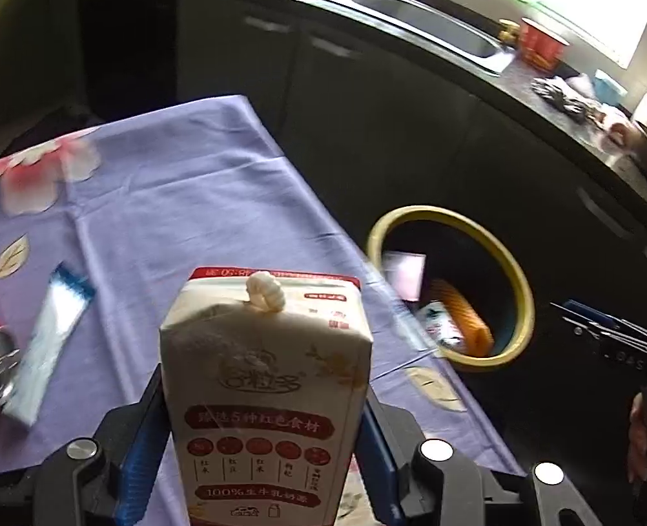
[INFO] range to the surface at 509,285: 496 millimetres
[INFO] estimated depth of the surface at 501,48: 859 millimetres
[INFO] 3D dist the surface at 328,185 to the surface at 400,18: 532 millimetres
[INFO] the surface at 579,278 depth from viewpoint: 695 millimetres
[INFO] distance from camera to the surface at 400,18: 942 millimetres
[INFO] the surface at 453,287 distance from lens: 552 millimetres
